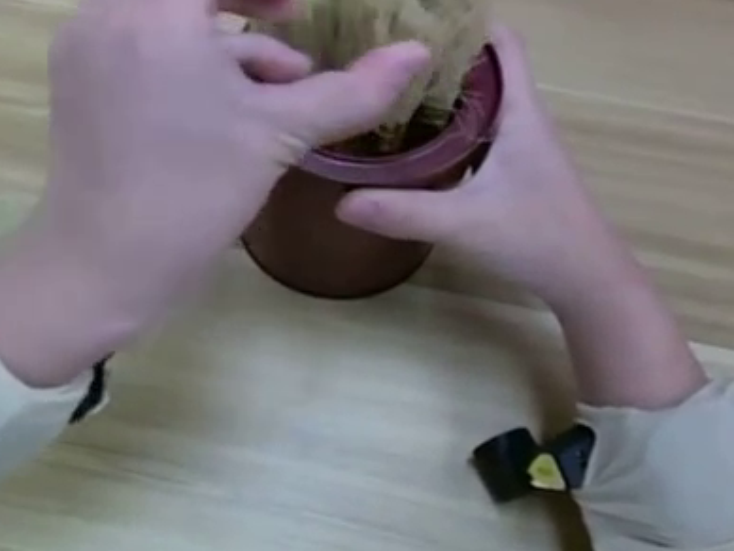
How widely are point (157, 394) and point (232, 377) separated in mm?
36

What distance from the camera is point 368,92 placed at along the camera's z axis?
0.786 ft

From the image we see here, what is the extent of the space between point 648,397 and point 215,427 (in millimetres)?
186

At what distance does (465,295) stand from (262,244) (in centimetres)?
10.4

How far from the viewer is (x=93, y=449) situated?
1.335 ft

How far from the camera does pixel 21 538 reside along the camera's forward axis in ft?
1.265

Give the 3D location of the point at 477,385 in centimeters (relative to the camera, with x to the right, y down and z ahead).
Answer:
(5.1, 5.7, 44.3)

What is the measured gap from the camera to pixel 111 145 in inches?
8.28

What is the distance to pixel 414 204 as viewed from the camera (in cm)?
32.7

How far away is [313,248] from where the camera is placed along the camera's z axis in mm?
430

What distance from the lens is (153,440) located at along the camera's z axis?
412mm

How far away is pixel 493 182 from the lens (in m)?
0.341

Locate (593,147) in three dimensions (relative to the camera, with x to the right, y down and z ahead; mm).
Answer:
(118, -75, 492)

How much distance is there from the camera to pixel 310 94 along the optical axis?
0.772 ft

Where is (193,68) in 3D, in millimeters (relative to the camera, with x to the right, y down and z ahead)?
(-42, -56, 214)
